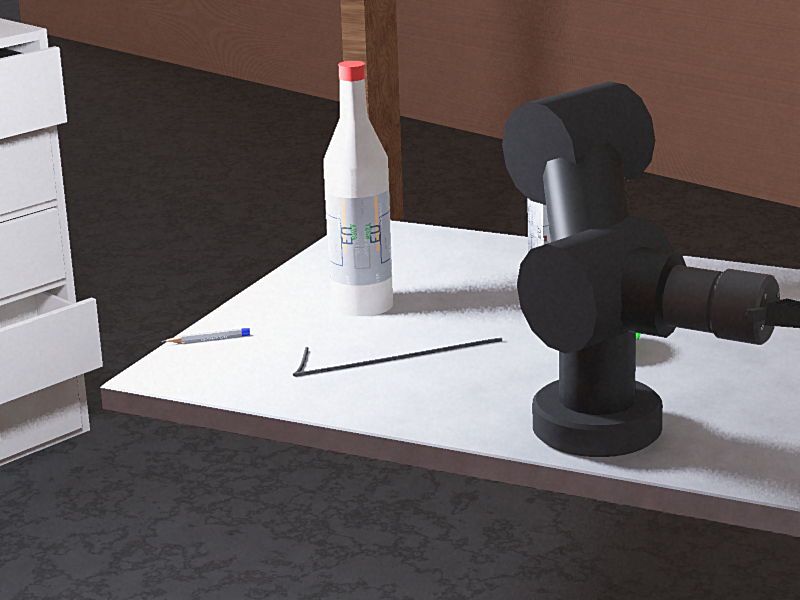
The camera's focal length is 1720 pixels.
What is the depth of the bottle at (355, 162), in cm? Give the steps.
Physical size ~ 30.8 cm
Opposite edges: (351, 61), (363, 316)
Apparent size = sqrt((363 - 351)**2 + (316 - 61)**2) = 255 px
Distance from the camera = focal length * physical size / apparent size = 1720 * 30.8 / 255 = 207.7 cm
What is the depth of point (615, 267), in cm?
150.9
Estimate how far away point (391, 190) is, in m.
3.45
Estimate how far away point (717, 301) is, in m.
1.47
